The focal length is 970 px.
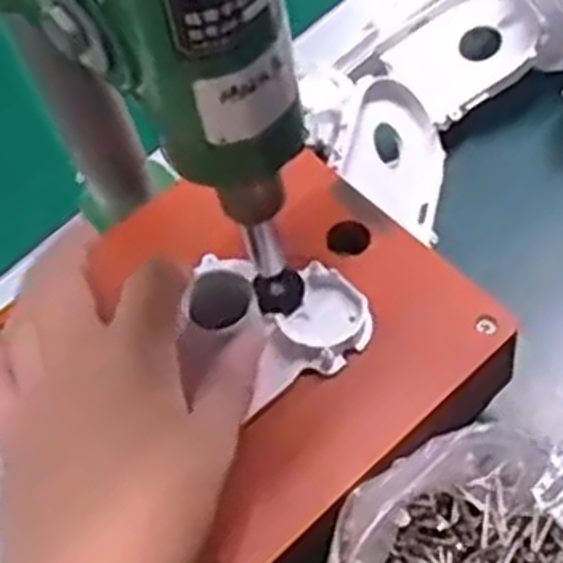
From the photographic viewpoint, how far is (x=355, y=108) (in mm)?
450

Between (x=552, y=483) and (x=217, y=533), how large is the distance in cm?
11.3

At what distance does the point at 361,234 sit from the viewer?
15.29 inches

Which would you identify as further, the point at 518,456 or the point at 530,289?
the point at 530,289

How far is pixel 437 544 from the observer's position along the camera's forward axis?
0.313 m

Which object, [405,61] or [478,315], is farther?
[405,61]

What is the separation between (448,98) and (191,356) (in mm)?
220

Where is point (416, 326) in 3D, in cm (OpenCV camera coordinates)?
(5.1, 1.7, 36.5)

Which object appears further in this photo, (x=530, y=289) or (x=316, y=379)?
(x=530, y=289)

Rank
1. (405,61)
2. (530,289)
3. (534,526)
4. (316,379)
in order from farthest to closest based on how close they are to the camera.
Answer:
(405,61)
(530,289)
(316,379)
(534,526)

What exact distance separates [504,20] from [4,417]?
0.317 metres

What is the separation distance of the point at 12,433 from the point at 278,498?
0.298 feet

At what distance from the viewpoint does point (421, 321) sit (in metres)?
0.365

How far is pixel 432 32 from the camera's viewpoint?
0.503 meters

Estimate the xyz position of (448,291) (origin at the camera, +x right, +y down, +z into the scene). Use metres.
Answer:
(0.064, 0.004, 0.369)

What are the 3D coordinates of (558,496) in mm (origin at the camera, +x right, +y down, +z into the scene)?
(88, 69, 306)

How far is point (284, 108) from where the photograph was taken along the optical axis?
27.0 centimetres

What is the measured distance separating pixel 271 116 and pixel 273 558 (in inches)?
6.07

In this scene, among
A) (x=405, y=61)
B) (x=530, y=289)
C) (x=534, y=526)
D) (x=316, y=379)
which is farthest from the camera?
(x=405, y=61)

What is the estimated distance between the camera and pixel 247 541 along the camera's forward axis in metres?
0.336

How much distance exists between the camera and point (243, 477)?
345mm

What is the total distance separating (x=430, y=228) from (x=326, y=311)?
11.6cm

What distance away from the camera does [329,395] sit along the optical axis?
35.9cm
